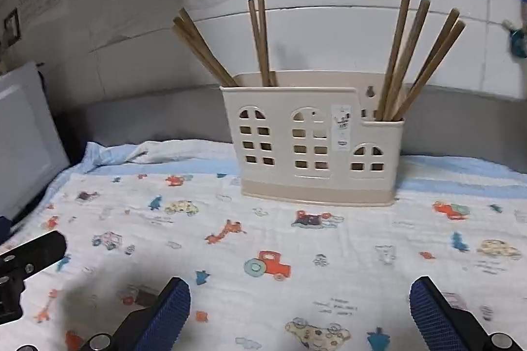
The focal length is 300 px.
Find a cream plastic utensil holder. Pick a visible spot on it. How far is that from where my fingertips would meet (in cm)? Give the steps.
Where the fingertips would meet: at (300, 282), depth ≈ 12.9 cm
Cream plastic utensil holder: at (308, 139), depth ≈ 31.2 cm
Forward = object depth - fingertip depth = 31.2 - 12.9 = 18.3 cm
Right of the fingertips ≈ 0.9 cm
Down from the fingertips ≈ -10.0 cm
Straight-line distance = √(forward² + right² + down²) = √(18.3² + 0.9² + (-10.0)²) = 20.9 cm
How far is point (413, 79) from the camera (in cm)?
38.1
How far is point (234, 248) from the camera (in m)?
0.308
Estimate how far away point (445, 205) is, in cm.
34.2
